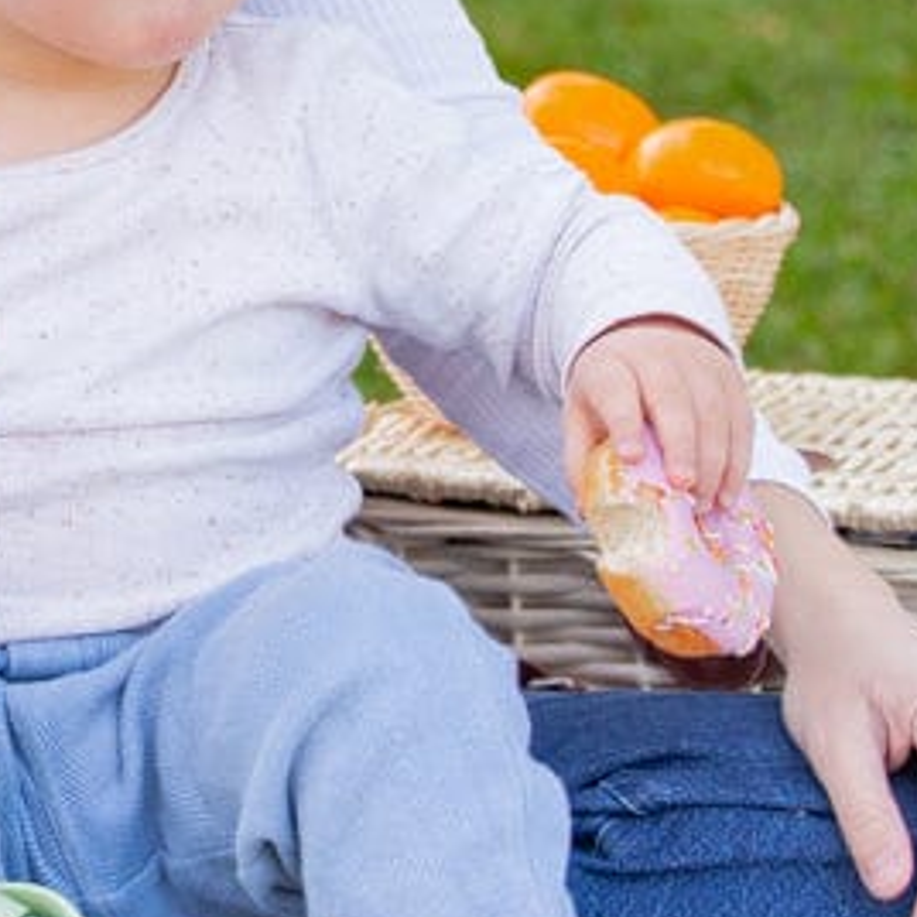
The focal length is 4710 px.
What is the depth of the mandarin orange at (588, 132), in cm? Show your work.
Endpoints: (522, 94), (632, 189)
Real size ≈ 10.5 cm
Size in pixels = √((632 - 522)² + (189 - 94)²) = 145 px
Distance from the camera = focal length · real size / size in pixels = 4710 · 10.5 / 145 = 341.1 cm
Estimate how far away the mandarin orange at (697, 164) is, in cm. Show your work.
Endpoints: (627, 179), (784, 179)
Real size ≈ 11.1 cm
Size in pixels = 784 - 627 = 157 px
Distance from the camera = focal length · real size / size in pixels = 4710 · 11.1 / 157 = 333.0 cm
